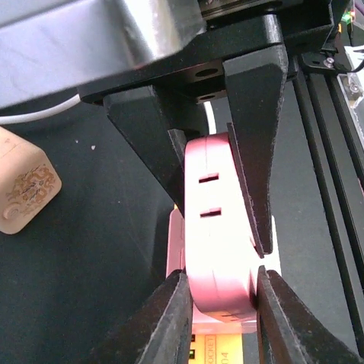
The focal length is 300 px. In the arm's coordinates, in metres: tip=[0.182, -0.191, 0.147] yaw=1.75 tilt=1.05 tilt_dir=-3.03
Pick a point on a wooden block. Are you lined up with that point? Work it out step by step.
Wooden block: pixel (13, 181)
Where the gripper would land if it went straight down: (225, 286)
Error right in the image ≈ -0.138 m
Error up in the image ≈ 0.088 m
Image right, in the arm's axes = (cos(yaw), sin(yaw)) = (cos(1.75), sin(1.75)) = (-0.178, 0.984)
Image up, in the arm's axes = (-sin(yaw), cos(yaw)) = (-0.984, -0.178)
Move = error right × image right + error up × image up = -0.138 × (-0.178, 0.984) + 0.088 × (-0.984, -0.178) = (-0.062, -0.151) m
Target = tip + move = (0.182, -0.191) + (-0.062, -0.151) = (0.120, -0.342) m
Distance to move = √((-0.062)² + (-0.151)²) = 0.163 m
Lined up (within 0.02 m)? 0.163 ≥ 0.02, so no
